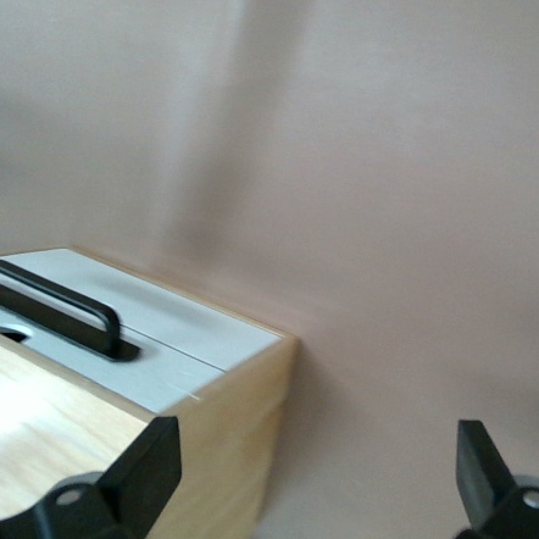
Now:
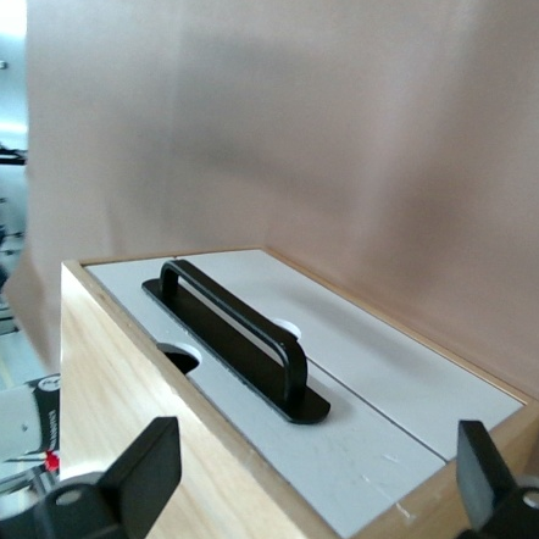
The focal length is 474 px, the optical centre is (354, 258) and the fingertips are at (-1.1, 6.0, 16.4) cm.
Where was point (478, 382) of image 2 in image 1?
[249, 327]
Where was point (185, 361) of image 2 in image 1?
[16, 336]
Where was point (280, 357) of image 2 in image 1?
[101, 320]
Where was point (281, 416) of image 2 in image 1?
[105, 359]
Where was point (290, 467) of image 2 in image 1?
[116, 385]
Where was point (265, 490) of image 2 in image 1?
[99, 398]
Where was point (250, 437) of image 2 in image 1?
[83, 373]
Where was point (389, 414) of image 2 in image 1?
[184, 350]
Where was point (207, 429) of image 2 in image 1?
[48, 373]
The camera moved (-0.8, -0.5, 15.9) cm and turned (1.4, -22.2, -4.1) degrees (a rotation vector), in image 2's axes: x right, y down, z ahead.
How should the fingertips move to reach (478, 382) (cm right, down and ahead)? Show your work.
Match in image 1: (249, 327)
Lens distortion: small
Without the rotation = (249, 327) rotated by (-1.4, 22.2, 4.1) degrees = (430, 337)
Shift in x = 430 - 478 = -48 px
Pixels from centre = 430 - 354 = 76 px
Depth = (focal length × move right - pixels from centre × move ahead) / shift = (474 × (-0.8) - 76 × 15.9) / (-48) = (-379.2 - 1208.4) / (-48) = -1587.6 / (-48) = 33.1 cm
Right of the camera = (x - centre x) × depth / focal length = (478 - 354) × 33.1 / 474 = 8.7 cm
Down from the camera = (y - centre y) × depth / focal length = (382 - 258) × 33.1 / 474 = 8.7 cm
Offset = (right, down, depth) - fingertips = (8.7, 8.7, 33.1) - (-1.1, 6.0, 16.4) = (9.8, 2.7, 16.7) cm
Would closing now pinch that exact spot? no
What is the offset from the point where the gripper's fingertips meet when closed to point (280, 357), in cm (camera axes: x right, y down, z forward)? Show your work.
Match in image 1: (101, 320)
Lens distortion: small
Without the rotation = (101, 320) rotated by (-1.4, 22.2, 4.1) degrees = (301, 314)
Shift in y = 314 - 357 = -43 px
Pixels from centre = 314 - 258 = 56 px
Depth = (focal length × move down - pixels from centre × move ahead) / shift = (474 × (-0.5) - 56 × 15.9) / (-43) = (-237 - 890.4) / (-43) = -1127.4 / (-43) = 26.2 cm
Right of the camera = (x - centre x) × depth / focal length = (280 - 354) × 26.2 / 474 = -4.1 cm
Down from the camera = (y - centre y) × depth / focal length = (357 - 258) × 26.2 / 474 = 5.5 cm
Offset = (right, down, depth) - fingertips = (-4.1, 5.5, 26.2) - (-1.1, 6.0, 16.4) = (-3.0, -0.5, 9.8) cm
Would closing now pinch that exact spot? no
